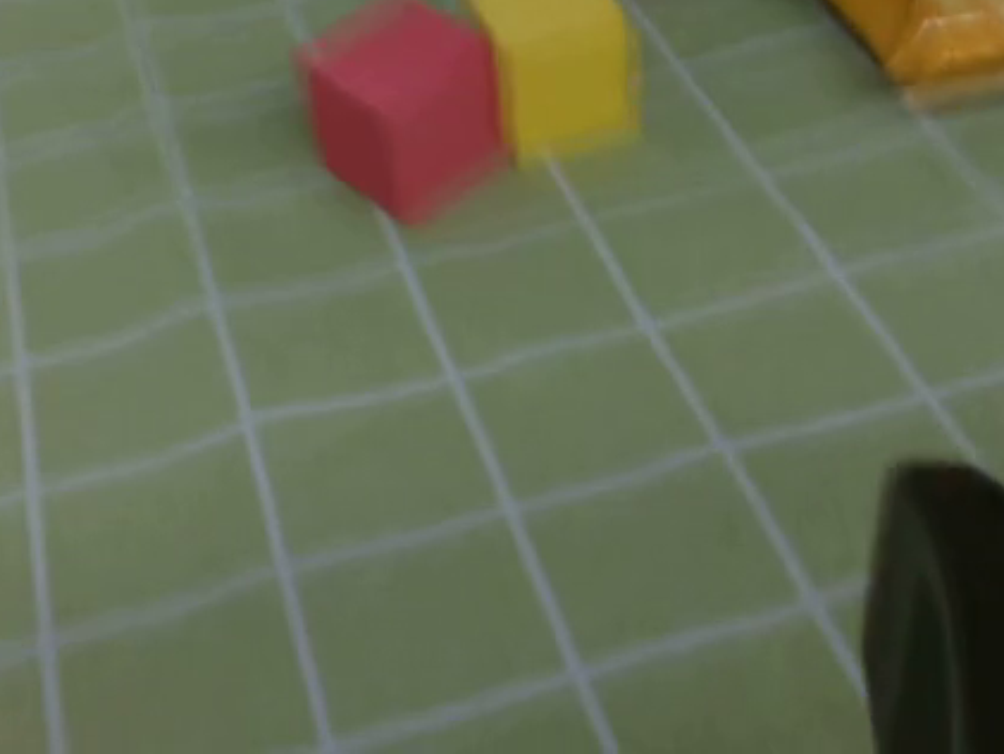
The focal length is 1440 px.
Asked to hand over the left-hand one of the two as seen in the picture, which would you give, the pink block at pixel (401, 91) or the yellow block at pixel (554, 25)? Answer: the pink block
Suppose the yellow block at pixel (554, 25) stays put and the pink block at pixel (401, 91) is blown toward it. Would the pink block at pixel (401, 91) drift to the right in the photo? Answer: yes
